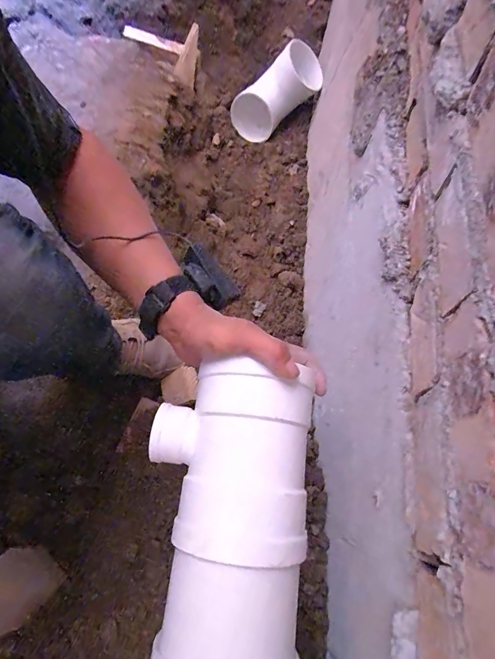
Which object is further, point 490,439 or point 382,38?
point 382,38

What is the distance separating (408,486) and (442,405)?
8.4cm

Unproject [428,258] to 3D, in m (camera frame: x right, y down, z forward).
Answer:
(0.170, -0.066, 0.334)

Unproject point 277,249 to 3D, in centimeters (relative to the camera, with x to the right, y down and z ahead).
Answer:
(6.6, -17.6, 78.3)

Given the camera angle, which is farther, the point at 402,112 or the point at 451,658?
the point at 402,112

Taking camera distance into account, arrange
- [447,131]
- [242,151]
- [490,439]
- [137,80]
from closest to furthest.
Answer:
1. [490,439]
2. [447,131]
3. [137,80]
4. [242,151]

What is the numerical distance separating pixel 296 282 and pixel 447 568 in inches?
21.97

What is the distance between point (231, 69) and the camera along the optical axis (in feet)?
3.37

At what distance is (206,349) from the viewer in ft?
1.06

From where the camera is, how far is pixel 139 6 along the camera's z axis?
1.02 m

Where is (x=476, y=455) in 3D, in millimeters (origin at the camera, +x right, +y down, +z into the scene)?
(147, 81, 227)

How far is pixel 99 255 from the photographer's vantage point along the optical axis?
1.164 feet

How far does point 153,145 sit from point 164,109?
0.10 m

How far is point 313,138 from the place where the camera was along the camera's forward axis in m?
1.10

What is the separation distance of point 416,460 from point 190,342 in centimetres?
22.5

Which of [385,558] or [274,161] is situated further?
[274,161]

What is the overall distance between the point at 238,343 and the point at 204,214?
1.964 ft

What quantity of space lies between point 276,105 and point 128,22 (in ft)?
1.63

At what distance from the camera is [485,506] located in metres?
0.21

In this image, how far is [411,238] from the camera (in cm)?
38.4

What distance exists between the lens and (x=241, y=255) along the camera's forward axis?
813mm

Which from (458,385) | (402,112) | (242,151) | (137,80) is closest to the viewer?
(458,385)

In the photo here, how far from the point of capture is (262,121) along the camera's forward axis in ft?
2.96
